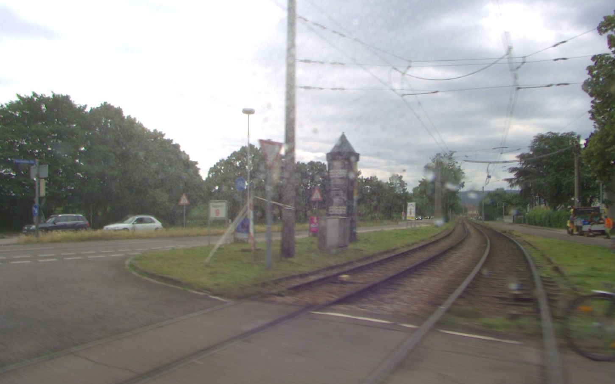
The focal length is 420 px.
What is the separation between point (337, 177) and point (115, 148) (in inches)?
1419

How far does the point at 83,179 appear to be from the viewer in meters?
43.3

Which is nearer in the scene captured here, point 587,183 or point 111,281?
point 111,281

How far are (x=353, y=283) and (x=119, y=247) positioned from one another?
11493 millimetres

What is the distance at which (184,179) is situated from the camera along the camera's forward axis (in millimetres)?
52780

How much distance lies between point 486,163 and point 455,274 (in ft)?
134

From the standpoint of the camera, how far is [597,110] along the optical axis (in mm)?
38304

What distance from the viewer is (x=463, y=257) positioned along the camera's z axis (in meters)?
16.9

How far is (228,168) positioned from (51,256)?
5586 cm

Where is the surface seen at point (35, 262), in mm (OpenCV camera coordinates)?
(-7741, 1923, 12045)

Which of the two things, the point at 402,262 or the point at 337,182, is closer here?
the point at 402,262

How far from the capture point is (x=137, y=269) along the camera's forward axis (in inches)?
417

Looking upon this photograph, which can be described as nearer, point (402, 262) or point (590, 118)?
point (402, 262)

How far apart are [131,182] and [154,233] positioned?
947 inches

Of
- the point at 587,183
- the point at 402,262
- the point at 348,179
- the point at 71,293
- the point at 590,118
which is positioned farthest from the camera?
the point at 587,183

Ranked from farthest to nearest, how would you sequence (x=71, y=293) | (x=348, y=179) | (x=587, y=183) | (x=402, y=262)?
1. (x=587, y=183)
2. (x=348, y=179)
3. (x=402, y=262)
4. (x=71, y=293)

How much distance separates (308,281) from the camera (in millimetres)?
10045

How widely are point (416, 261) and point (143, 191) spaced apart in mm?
41393

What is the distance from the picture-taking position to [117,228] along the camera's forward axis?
84.6ft

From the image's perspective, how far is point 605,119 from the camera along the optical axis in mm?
39480

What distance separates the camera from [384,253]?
17.6m

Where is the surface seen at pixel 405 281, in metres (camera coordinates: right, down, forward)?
(2.50, 2.21, 10.47)

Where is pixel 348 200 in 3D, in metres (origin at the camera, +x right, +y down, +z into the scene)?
(2.02, 0.44, 20.49)
